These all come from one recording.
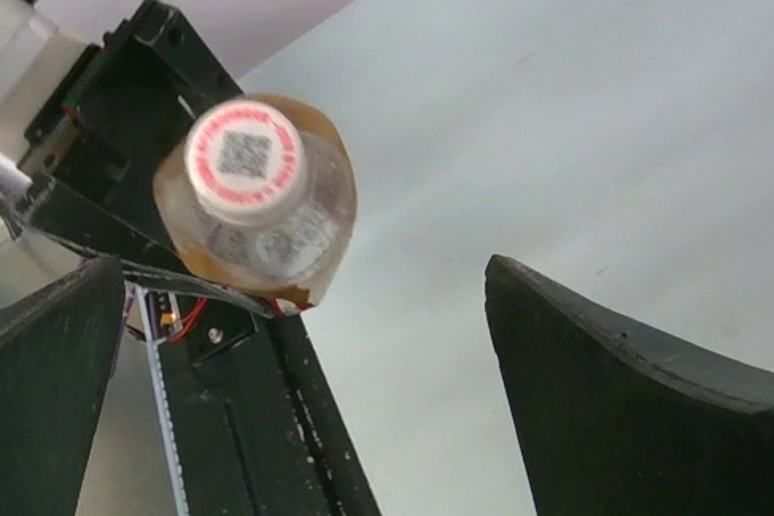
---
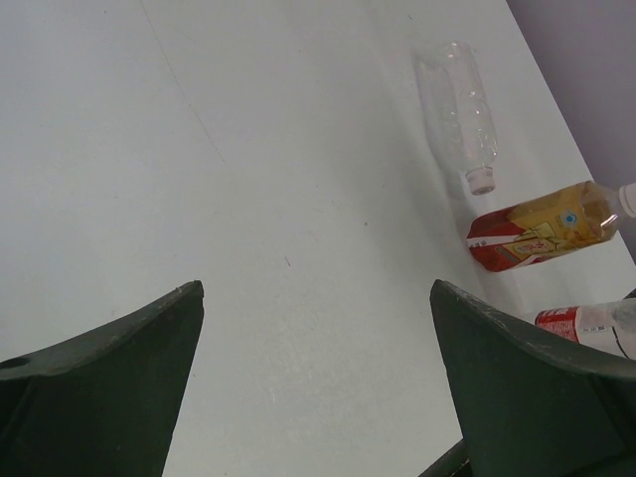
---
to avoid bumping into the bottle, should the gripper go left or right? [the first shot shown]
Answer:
Right.
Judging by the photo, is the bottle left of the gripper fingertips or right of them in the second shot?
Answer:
Right.
